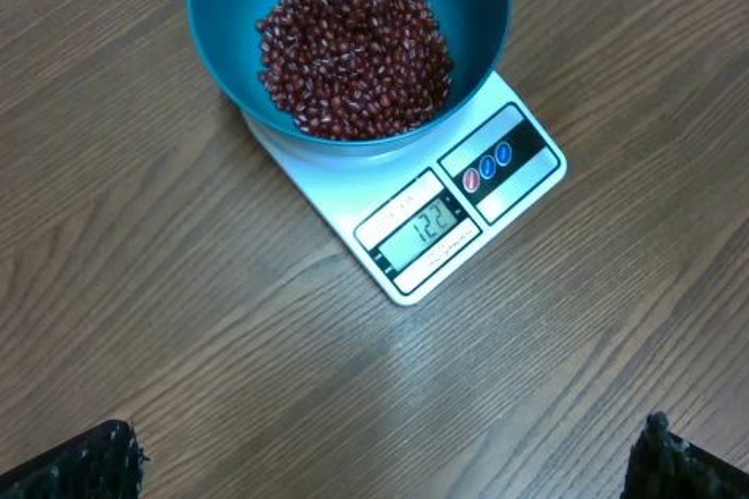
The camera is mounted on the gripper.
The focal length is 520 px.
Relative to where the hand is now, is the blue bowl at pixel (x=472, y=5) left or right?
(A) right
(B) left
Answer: A
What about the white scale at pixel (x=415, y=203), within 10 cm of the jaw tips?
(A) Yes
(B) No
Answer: B
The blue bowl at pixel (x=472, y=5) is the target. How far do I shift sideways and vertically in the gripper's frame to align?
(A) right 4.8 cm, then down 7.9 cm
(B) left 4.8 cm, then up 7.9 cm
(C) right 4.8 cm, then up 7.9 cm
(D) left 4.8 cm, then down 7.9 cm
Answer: C
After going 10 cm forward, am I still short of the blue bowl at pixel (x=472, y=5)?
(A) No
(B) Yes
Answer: B
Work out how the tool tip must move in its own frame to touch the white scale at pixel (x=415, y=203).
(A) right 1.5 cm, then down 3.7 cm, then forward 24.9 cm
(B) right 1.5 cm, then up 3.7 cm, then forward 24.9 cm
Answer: A
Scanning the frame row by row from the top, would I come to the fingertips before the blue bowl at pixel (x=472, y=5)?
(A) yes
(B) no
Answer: B
